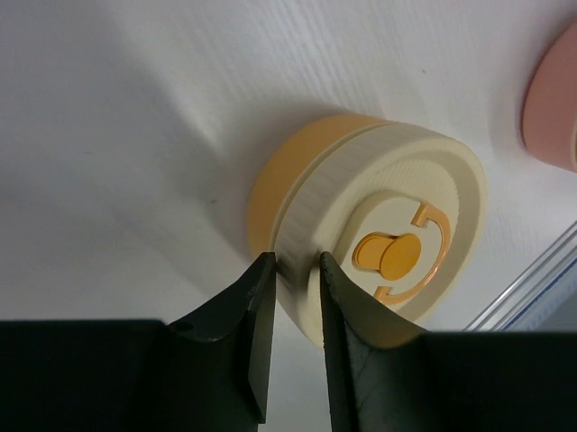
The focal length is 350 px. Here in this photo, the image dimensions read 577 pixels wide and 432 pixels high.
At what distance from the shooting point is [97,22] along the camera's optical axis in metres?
0.13

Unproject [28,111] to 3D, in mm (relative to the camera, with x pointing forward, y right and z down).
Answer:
(127, -97, -39)

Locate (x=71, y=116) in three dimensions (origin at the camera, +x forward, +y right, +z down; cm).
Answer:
(13.4, -8.5, -3.9)

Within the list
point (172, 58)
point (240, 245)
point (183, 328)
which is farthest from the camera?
point (240, 245)

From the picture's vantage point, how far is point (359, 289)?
102mm

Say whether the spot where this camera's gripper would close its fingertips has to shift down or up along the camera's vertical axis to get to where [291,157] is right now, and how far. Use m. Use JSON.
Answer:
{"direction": "up", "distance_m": 0.047}

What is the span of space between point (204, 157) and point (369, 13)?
0.358ft

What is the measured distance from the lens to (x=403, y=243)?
16.6cm

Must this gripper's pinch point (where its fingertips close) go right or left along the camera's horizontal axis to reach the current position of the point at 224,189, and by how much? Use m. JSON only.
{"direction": "left", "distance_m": 0.035}

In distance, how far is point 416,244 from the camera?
0.562 feet

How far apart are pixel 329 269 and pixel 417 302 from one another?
0.334 ft

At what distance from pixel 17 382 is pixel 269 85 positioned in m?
0.15

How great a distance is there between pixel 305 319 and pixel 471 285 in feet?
0.82

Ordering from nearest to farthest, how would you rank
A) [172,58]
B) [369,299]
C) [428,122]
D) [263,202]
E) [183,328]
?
1. [183,328]
2. [369,299]
3. [172,58]
4. [263,202]
5. [428,122]

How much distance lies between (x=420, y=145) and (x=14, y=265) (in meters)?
0.18

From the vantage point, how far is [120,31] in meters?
0.13

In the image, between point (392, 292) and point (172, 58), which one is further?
point (392, 292)

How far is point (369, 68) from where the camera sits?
0.614 feet

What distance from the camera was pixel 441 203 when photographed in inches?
6.90

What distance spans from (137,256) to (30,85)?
0.08 metres

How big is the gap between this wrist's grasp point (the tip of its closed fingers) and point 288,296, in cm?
1.6

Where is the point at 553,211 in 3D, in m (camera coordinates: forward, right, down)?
(0.356, 0.266, -0.005)

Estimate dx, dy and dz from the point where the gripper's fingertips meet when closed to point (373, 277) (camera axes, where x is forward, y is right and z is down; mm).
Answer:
(18, 37, 10)

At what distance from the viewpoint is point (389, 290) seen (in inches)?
7.01

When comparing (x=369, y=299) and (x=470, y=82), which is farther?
(x=470, y=82)

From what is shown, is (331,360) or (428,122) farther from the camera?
(428,122)

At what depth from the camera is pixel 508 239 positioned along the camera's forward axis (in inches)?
13.24
